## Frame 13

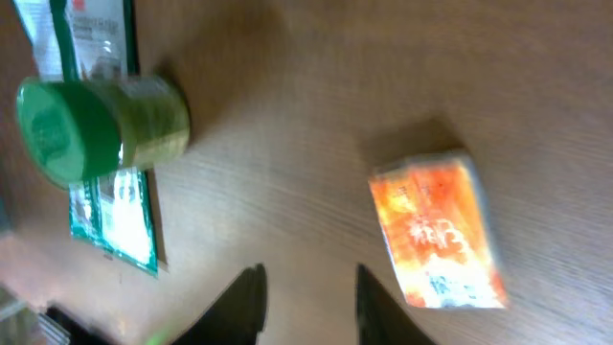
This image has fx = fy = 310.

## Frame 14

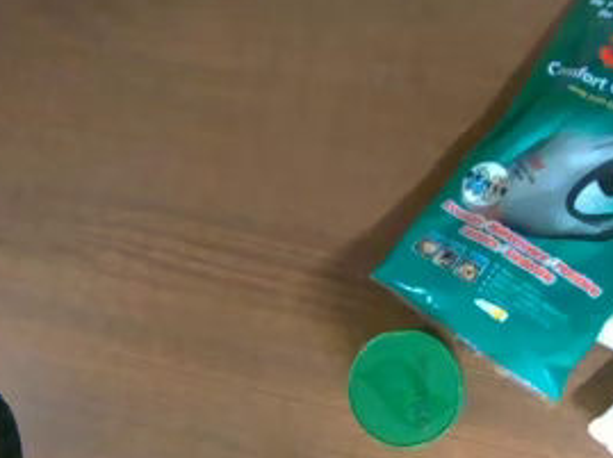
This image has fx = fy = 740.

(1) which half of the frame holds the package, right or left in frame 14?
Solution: Right
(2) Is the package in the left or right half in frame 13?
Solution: Right
